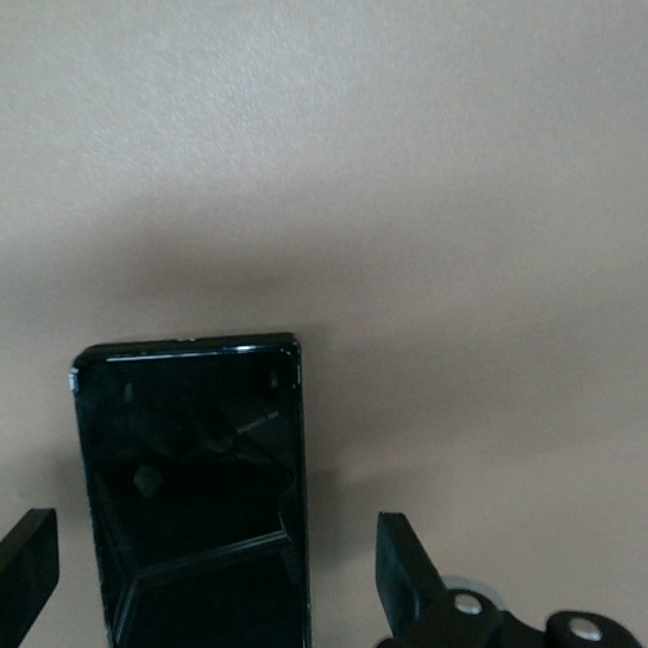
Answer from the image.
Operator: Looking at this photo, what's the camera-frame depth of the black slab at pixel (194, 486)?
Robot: Approximately 17 cm.
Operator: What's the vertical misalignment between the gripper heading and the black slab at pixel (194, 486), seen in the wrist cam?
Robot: 1 cm up.
